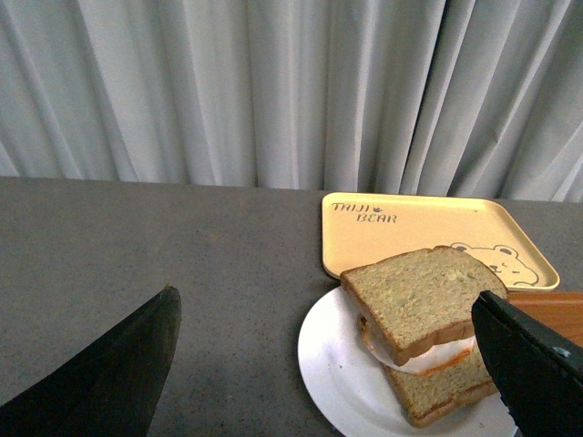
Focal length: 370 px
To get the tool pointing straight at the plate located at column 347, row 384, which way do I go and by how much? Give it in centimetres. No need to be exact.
Right 4 cm, down 23 cm.

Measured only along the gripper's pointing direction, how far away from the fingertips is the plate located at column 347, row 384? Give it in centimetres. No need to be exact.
14 cm.

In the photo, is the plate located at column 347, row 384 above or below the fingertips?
Below.

